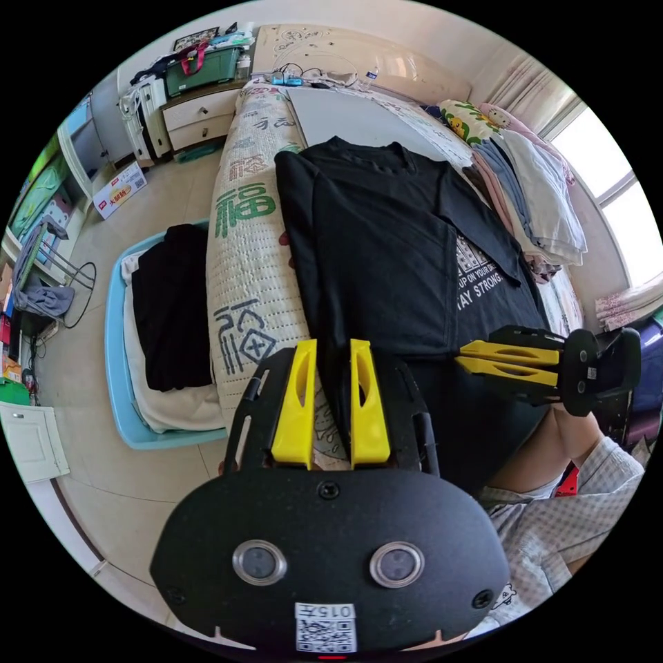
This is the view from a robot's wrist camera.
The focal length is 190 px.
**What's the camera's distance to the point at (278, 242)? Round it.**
0.21 m

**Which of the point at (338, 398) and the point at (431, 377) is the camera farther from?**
the point at (431, 377)

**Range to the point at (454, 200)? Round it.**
0.30 m

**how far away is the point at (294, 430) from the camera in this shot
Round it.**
0.07 m

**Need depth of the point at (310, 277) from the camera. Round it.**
0.19 m

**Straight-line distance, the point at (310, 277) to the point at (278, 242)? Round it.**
0.07 m

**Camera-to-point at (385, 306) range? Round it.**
0.19 m

